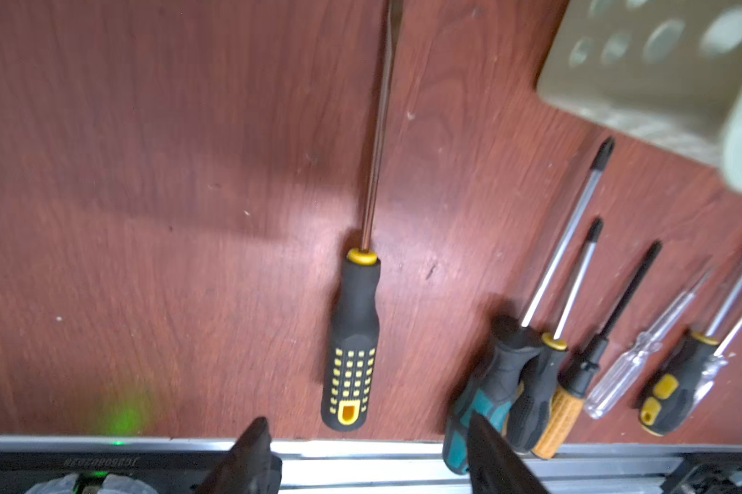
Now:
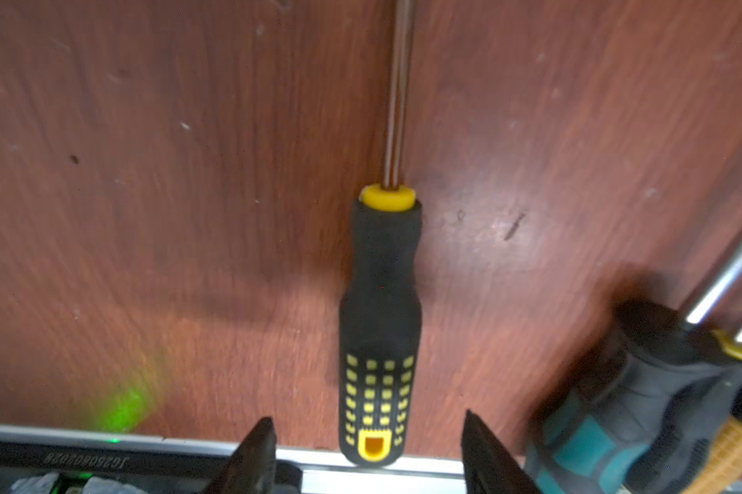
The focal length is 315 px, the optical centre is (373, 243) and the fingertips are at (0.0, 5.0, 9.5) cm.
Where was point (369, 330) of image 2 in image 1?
[349, 333]
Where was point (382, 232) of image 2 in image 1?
[359, 276]
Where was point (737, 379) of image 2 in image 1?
[556, 360]
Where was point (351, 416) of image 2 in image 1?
[335, 391]
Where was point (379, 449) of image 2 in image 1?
[351, 414]
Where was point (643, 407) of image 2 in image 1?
[506, 378]
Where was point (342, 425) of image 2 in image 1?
[328, 400]
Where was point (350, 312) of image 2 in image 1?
[337, 323]
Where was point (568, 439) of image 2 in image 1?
[468, 408]
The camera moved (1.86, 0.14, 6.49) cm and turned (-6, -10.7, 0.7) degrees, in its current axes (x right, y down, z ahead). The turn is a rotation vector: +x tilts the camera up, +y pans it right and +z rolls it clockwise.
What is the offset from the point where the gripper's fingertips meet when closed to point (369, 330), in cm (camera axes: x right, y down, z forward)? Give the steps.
In image 1: (349, 333)
Lens distortion: small
Without the rotation = (349, 333) rotated by (6, 10.7, -0.7) degrees = (409, 298)
Disparity in x = 409 - 369 = 40 px
Pixels from centre = 409 - 373 = 36 px
Depth = (focal length · move right - pixels from centre · move ahead) / disparity = (315 · 1.86 - 36 · 6.49) / 40 = (585.9 - 233.64) / 40 = 352.26 / 40 = 8.8 cm
Right of the camera = (x - centre x) · depth / focal length = (369 - 373) · 8.8 / 315 = -0.1 cm
Down from the camera = (y - centre y) · depth / focal length = (330 - 243) · 8.8 / 315 = 2.4 cm
From the fingertips = (right, down, depth) - fingertips = (-0.1, 2.4, 8.8) - (0.0, 5.0, 9.5) = (-0.1, -2.6, -0.7) cm
Between the fingers? no
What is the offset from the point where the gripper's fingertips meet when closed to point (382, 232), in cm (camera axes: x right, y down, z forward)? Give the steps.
In image 1: (359, 276)
Lens distortion: small
Without the rotation = (359, 276) rotated by (6, 10.7, -0.7) degrees = (418, 243)
Disparity in x = 418 - 382 = 36 px
Pixels from centre = 418 - 373 = 45 px
Depth = (focal length · move right - pixels from centre · move ahead) / disparity = (315 · 1.86 - 45 · 6.49) / 36 = (585.9 - 292.05) / 36 = 293.85 / 36 = 8.2 cm
Right of the camera = (x - centre x) · depth / focal length = (382 - 373) · 8.2 / 315 = 0.2 cm
Down from the camera = (y - centre y) · depth / focal length = (232 - 243) · 8.2 / 315 = -0.3 cm
From the fingertips = (right, down, depth) - fingertips = (0.2, -0.3, 8.2) - (0.0, 5.0, 9.5) = (0.2, -5.3, -1.3) cm
Between the fingers? no
